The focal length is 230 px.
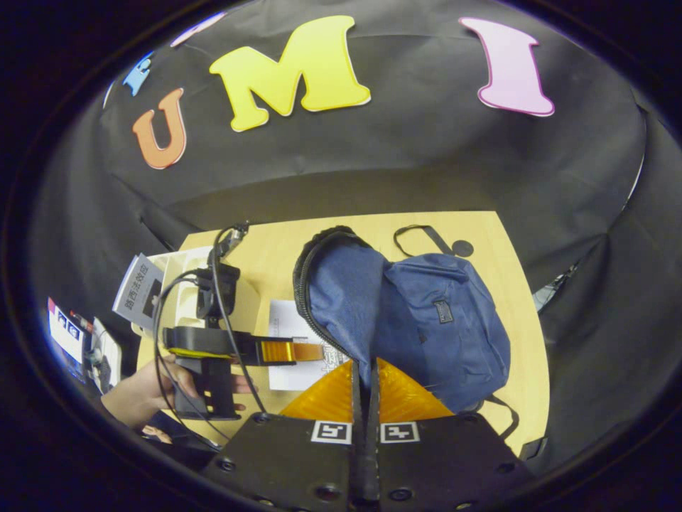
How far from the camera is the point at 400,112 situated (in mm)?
411

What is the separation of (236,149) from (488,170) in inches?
26.44

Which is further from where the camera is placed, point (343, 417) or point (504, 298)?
point (504, 298)

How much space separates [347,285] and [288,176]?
20.41 inches

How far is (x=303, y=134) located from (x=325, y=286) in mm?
498

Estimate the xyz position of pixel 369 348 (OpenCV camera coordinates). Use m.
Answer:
(0.017, 0.065, 0.135)

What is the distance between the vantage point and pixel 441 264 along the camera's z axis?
0.439 metres

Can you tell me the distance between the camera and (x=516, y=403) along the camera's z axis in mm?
257

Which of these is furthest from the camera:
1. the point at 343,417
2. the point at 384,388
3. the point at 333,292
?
the point at 333,292

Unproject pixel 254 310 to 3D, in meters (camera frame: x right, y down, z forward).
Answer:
(-0.215, 0.145, 0.534)

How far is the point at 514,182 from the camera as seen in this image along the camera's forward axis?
1.530 feet

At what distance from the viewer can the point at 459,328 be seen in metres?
0.352

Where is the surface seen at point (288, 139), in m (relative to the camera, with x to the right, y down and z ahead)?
(-0.137, -0.333, 0.515)

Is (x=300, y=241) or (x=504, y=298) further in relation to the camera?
(x=300, y=241)

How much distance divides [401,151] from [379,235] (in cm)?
25.4

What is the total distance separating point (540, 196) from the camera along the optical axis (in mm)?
460

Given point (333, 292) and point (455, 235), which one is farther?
point (455, 235)

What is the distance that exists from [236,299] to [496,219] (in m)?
0.721

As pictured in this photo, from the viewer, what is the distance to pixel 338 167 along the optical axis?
54.7 centimetres

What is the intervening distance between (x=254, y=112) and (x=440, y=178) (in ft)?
1.704

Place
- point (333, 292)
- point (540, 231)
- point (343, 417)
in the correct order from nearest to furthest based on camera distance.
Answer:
1. point (343, 417)
2. point (333, 292)
3. point (540, 231)

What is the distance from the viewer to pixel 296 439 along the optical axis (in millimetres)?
55

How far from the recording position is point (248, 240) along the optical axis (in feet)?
2.476
